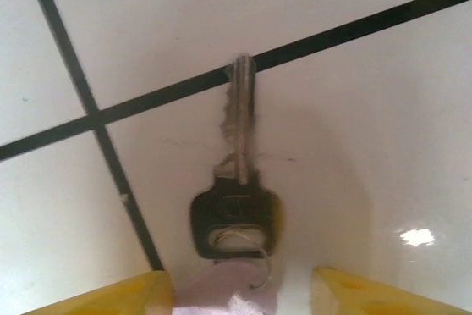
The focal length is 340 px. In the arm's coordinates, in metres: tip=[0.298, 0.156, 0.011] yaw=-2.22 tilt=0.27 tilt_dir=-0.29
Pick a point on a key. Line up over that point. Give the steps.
Key: pixel (239, 211)
Going straight down, the gripper lands at: (241, 282)
Gap right in the image ≈ 0.000 m
Gap up in the image ≈ 0.021 m
Image right, in the arm's axes = (cos(yaw), sin(yaw)) = (cos(-2.22), sin(-2.22)) = (-0.605, -0.797)
Image up, in the arm's axes = (-sin(yaw), cos(yaw)) = (0.797, -0.605)
Move = gap right × image right + gap up × image up = 0.000 × (-0.605, -0.797) + 0.021 × (0.797, -0.605) = (0.017, -0.013) m
Target = tip + move = (0.298, 0.156) + (0.017, -0.013) = (0.315, 0.143) m
Length of the move = √(0.017² + (-0.013)²) = 0.021 m
Lined up already (within 0.02 m)? 0.021 ≥ 0.02, so no
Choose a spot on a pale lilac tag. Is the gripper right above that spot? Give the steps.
Pale lilac tag: pixel (221, 306)
Going straight down, the gripper lands at: (241, 282)
Gap right in the image ≈ -0.006 m
Gap up in the image ≈ -0.008 m
Image right, in the arm's axes = (cos(yaw), sin(yaw)) = (cos(-2.22), sin(-2.22)) = (-0.605, -0.797)
Image up, in the arm's axes = (-sin(yaw), cos(yaw)) = (0.797, -0.605)
Move = gap right × image right + gap up × image up = -0.006 × (-0.605, -0.797) + (-0.008) × (0.797, -0.605) = (-0.003, 0.010) m
Target = tip + move = (0.298, 0.156) + (-0.003, 0.010) = (0.295, 0.166) m
Length of the move = √((-0.003)² + 0.010²) = 0.010 m
Lined up (within 0.02 m)? 0.010 < 0.02, so yes
